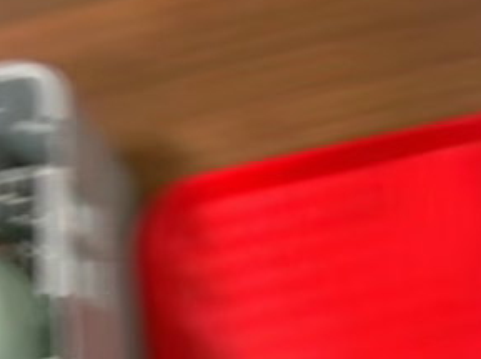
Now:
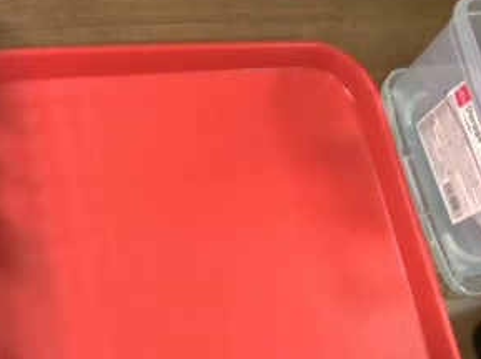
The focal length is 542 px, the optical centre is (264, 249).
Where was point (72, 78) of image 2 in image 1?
[260, 191]
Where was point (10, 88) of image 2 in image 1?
[206, 209]
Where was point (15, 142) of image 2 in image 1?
[211, 260]
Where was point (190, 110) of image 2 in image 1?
[379, 205]
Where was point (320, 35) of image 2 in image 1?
out of view
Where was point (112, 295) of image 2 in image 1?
out of view
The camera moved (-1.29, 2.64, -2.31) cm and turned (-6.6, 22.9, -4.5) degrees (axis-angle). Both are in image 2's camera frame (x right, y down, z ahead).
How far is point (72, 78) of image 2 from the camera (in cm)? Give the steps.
In image 1: (260, 191)
Lens distortion: small
Without the rotation = (260, 191) rotated by (6.6, -22.9, 4.5) degrees = (36, 109)
Shift in x = 36 - 72 = -36 px
Pixels from centre = 36 - 264 = -228 px
Depth = (focal length * move right - pixels from centre * move ahead) / shift = (542 * (-1.29) - (-228) * (-2.31)) / (-36) = (-699.18 - 526.68) / (-36) = -1225.86 / (-36) = 34.1 cm
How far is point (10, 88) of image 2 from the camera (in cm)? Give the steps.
In image 1: (206, 209)
Lens distortion: small
Without the rotation = (206, 209) rotated by (6.6, -22.9, 4.5) degrees = (-33, 120)
Shift in x = -33 - 10 = -43 px
Pixels from centre = -33 - 264 = -297 px
Depth = (focal length * move right - pixels from centre * move ahead) / shift = (542 * (-1.29) - (-297) * (-2.31)) / (-43) = (-699.18 - 686.07) / (-43) = -1385.25 / (-43) = 32.2 cm
